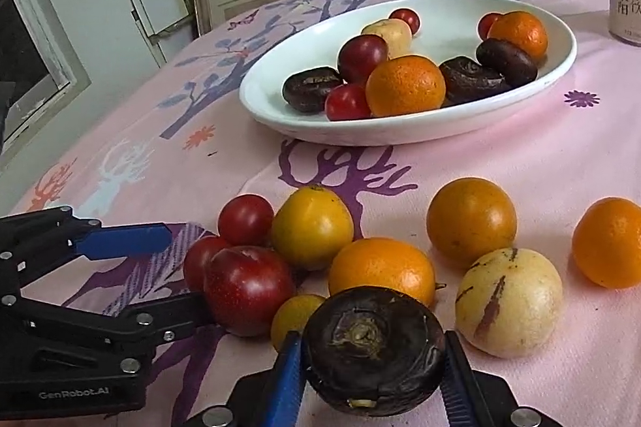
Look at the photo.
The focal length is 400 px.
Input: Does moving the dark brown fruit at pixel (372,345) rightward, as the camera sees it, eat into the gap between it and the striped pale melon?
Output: yes
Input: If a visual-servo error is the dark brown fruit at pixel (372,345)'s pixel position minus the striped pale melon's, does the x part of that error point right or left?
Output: left
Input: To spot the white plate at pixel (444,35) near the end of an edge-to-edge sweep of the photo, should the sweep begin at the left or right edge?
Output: left
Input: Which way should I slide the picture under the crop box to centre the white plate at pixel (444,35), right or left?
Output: left
